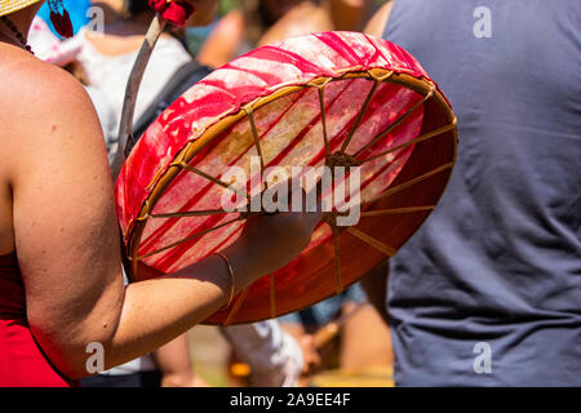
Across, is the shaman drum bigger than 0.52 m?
no
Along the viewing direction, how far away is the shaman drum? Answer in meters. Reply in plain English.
The camera sees the shaman drum at a depth of 1.50 m.
